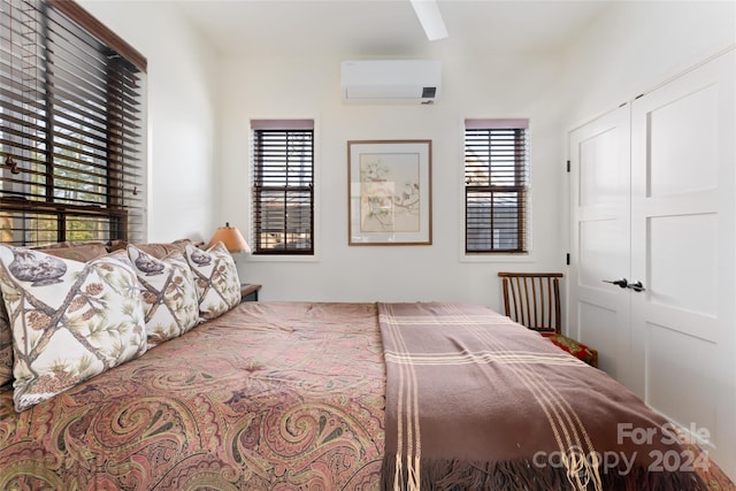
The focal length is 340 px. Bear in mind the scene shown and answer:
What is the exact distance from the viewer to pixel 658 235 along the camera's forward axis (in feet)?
6.50

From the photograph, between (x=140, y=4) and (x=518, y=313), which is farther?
(x=518, y=313)

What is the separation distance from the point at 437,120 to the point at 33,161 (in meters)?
2.70

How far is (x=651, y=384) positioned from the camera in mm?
2070

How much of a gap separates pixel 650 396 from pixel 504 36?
109 inches

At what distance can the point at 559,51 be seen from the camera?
118 inches

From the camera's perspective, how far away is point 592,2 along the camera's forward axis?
7.86 ft

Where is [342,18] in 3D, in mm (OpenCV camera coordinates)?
(-193, -1690, 2559)

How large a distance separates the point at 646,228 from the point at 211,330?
2.50m

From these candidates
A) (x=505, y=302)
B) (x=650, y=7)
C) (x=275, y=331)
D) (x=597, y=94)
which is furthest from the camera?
(x=505, y=302)

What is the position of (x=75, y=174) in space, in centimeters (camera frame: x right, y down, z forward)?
(-143, -35, 167)

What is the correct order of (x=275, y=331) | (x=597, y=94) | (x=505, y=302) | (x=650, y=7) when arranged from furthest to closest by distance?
(x=505, y=302) → (x=597, y=94) → (x=650, y=7) → (x=275, y=331)

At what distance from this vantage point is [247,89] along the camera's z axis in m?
3.09

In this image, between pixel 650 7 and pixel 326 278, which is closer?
pixel 650 7

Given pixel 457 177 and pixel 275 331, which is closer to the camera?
pixel 275 331

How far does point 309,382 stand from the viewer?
104 centimetres

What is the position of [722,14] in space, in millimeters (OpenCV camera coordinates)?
(1675, -1091, 1619)

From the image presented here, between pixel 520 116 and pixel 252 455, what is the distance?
10.5ft

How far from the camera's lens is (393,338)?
4.96ft

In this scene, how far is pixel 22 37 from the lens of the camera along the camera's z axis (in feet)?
4.64

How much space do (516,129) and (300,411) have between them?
10.1ft

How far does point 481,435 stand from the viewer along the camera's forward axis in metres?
0.84

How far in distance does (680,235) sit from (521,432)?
172 centimetres
